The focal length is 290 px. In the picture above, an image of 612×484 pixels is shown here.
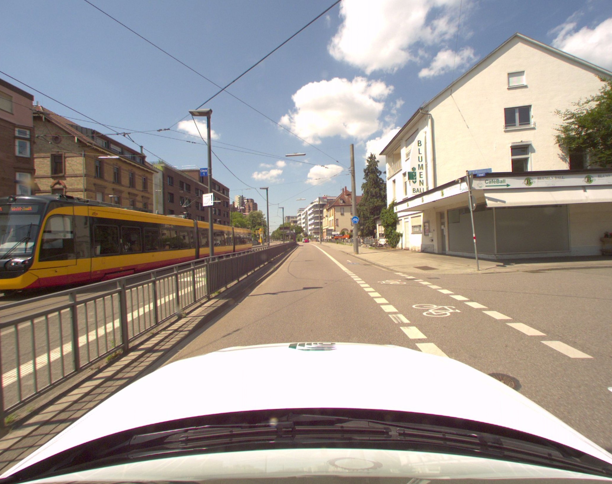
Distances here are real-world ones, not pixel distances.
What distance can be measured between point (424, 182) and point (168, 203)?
140ft

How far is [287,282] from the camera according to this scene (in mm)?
9791

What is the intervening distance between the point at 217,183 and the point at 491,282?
7510 centimetres

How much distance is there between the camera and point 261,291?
836 centimetres

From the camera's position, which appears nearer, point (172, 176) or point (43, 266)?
point (43, 266)

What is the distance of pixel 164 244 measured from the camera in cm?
2138

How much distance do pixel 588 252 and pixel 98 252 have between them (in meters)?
21.7

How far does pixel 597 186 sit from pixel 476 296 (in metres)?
9.45

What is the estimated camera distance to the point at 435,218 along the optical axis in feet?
62.5

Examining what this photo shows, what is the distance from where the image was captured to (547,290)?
21.9ft

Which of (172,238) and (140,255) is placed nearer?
(140,255)

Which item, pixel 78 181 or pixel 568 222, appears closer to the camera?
pixel 568 222

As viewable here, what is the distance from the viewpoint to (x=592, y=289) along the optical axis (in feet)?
21.7

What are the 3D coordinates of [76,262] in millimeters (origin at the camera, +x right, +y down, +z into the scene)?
(-8388, 739, 10539)

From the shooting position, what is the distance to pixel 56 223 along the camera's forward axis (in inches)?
394

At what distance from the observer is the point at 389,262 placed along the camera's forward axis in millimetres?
15720

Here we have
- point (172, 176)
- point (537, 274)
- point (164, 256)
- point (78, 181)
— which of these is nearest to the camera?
point (537, 274)

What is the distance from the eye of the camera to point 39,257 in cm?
939

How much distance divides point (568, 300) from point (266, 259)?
12.7 meters

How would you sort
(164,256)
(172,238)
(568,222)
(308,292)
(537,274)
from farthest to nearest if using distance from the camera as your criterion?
(172,238) → (164,256) → (568,222) → (537,274) → (308,292)

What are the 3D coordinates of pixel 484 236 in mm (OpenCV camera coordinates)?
(8763, -274, 13994)

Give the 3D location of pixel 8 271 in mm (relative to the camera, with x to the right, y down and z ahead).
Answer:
(-9574, 919, 9304)

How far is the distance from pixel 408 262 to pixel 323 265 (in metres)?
4.56
